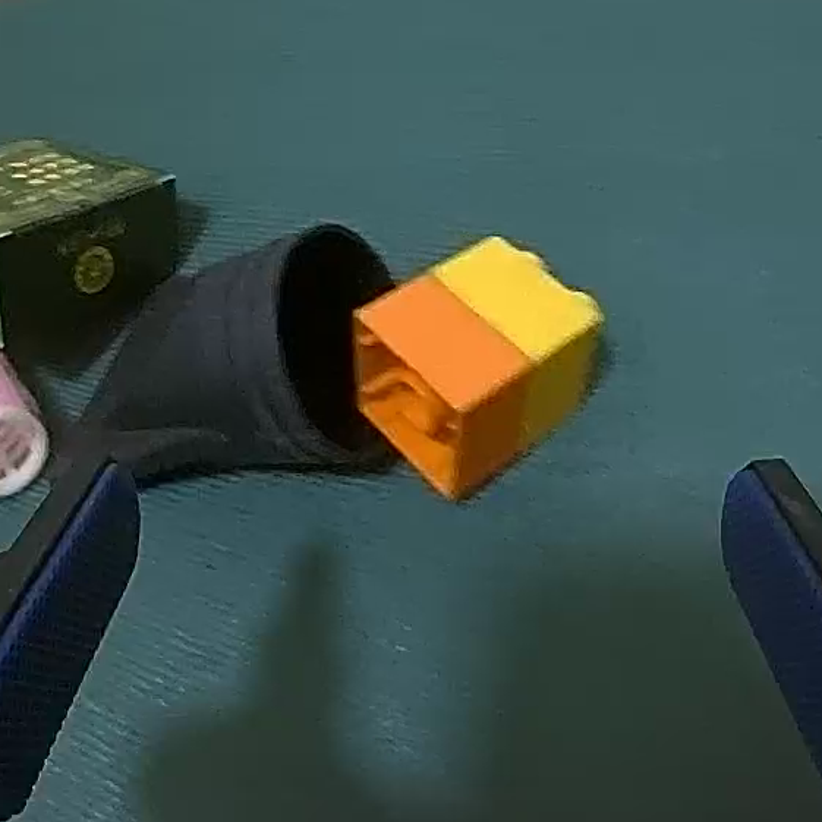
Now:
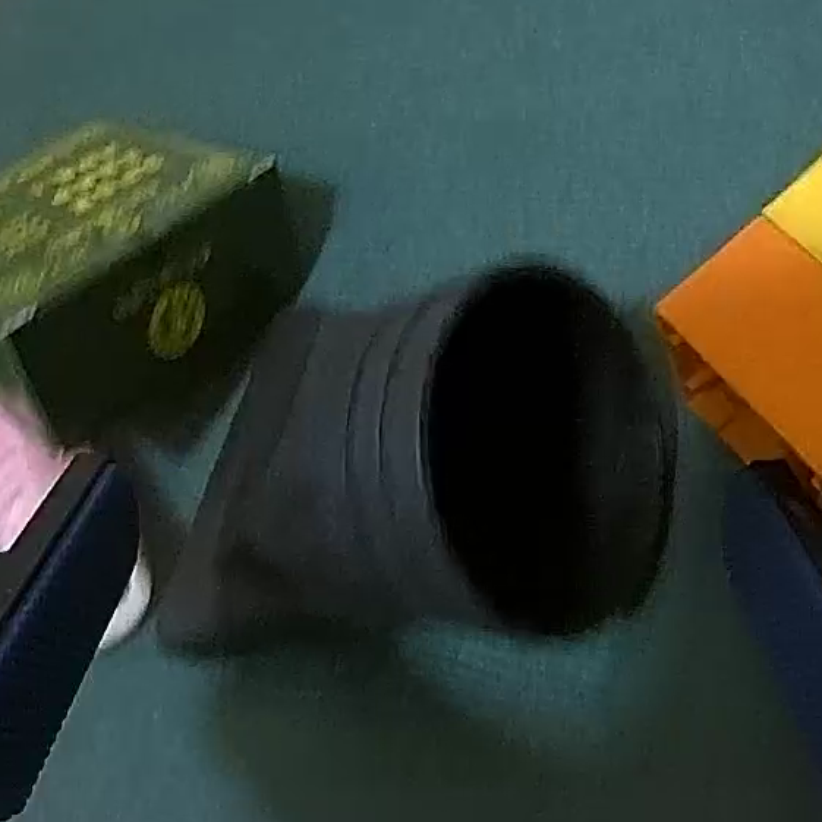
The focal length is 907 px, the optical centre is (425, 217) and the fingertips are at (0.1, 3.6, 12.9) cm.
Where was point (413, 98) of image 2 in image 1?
[268, 156]
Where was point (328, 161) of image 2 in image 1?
[201, 191]
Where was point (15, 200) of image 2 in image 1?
out of view
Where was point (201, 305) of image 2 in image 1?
[111, 263]
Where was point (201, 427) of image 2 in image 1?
[93, 355]
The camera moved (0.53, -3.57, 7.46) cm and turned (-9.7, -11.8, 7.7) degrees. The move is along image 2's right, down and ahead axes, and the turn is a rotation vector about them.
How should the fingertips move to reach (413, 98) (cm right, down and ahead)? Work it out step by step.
In image 1: (268, 156)
Lens distortion: small
With the camera's turn undone = (268, 156) rotated by (9.7, 11.8, -7.7) degrees = (437, 10)
Shift in y = 10 - 98 = -88 px
Pixels from centre = 10 - 217 = -207 px
Depth = (focal length · move down - pixels from centre · move ahead) / shift = (907 · (-3.57) - (-207) · 7.46) / (-88) = (-3237.99 - (-1544.22)) / (-88) = -1693.77 / (-88) = 19.2 cm
Right of the camera = (x - centre x) · depth / focal length = (413 - 425) · 19.2 / 907 = -0.3 cm
Down from the camera = (y - centre y) · depth / focal length = (98 - 217) · 19.2 / 907 = -2.5 cm
Offset = (right, down, depth) - fingertips = (-0.3, -2.5, 19.2) - (0.1, 3.6, 12.9) = (-0.4, -6.1, 6.3) cm
Between the fingers? no
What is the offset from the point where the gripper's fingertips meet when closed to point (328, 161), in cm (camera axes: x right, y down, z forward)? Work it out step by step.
In image 1: (201, 191)
Lens distortion: small
With the camera's turn undone = (201, 191) rotated by (9.7, 11.8, -7.7) degrees = (378, 56)
Shift in y = 56 - 161 = -105 px
Pixels from centre = 56 - 217 = -161 px
Depth = (focal length · move down - pixels from centre · move ahead) / shift = (907 · (-3.57) - (-161) · 7.46) / (-105) = (-3237.99 - (-1201.06)) / (-105) = -2036.93 / (-105) = 19.4 cm
Right of the camera = (x - centre x) · depth / focal length = (328 - 425) · 19.4 / 907 = -2.1 cm
Down from the camera = (y - centre y) · depth / focal length = (161 - 217) · 19.4 / 907 = -1.2 cm
Offset = (right, down, depth) - fingertips = (-2.1, -1.2, 19.4) - (0.1, 3.6, 12.9) = (-2.2, -4.8, 6.5) cm
Between the fingers? no
